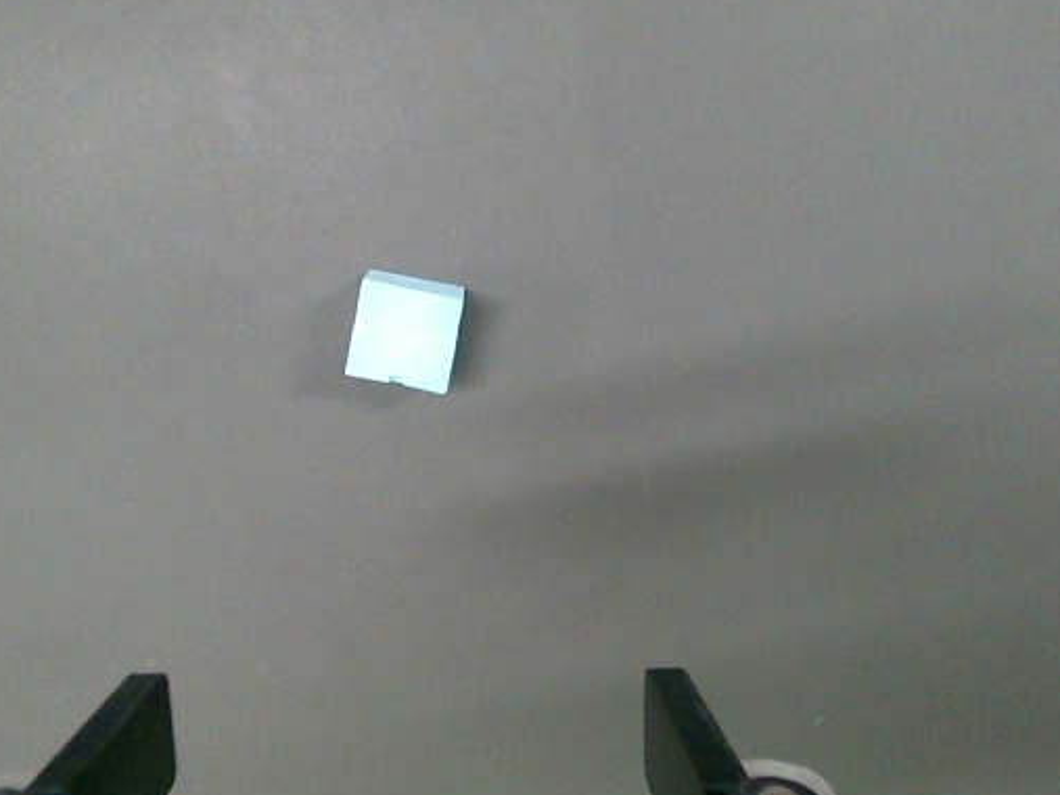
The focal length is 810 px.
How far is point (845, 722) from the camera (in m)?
0.603
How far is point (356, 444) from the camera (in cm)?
55.0
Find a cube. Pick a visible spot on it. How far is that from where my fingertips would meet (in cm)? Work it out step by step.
Where the fingertips would meet: at (411, 723), depth ≈ 16.4 cm
Cube: at (406, 323), depth ≈ 47.5 cm
Ahead = object depth - fingertip depth = 47.5 - 16.4 = 31.1 cm
Right of the fingertips ≈ -2.2 cm
Down from the fingertips ≈ -11.7 cm
Distance = √(ahead² + right² + down²) = √(31.1² + (-2.2)² + (-11.7)²) = 33.3 cm
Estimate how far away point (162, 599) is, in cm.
57.6
